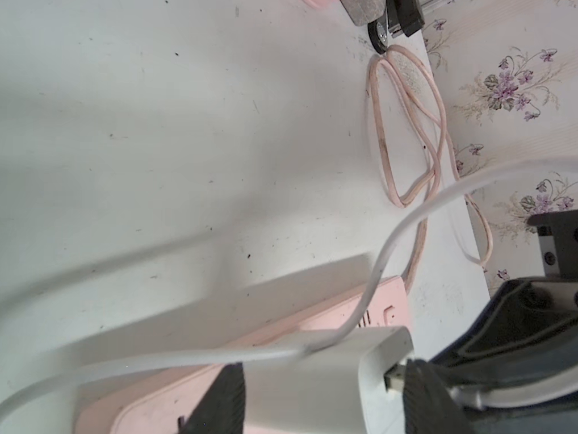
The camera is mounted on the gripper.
Would the right arm have the shorter reach to the pink power strip, if arms stood at the photo's left and right edges?
[a] yes
[b] no
Answer: b
With the camera's leftward direction counted as positive, is the sideways correction the gripper needs to line up with the pink power strip positive or negative?
[a] positive
[b] negative
Answer: a
